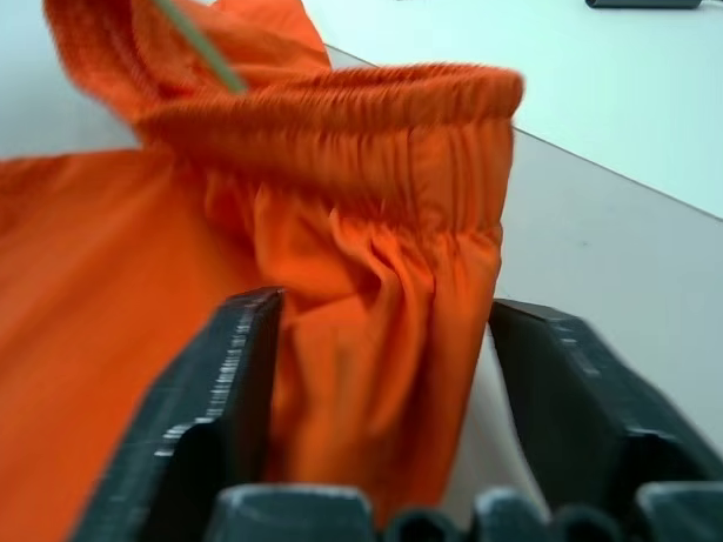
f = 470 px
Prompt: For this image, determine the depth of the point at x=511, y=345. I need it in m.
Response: 0.083

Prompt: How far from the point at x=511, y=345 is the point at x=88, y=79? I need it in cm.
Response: 21.7

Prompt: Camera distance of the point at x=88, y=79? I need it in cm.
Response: 20.5

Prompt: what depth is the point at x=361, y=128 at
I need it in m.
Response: 0.097

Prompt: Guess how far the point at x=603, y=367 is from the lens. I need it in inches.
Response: 2.7

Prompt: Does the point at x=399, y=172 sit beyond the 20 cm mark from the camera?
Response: No.

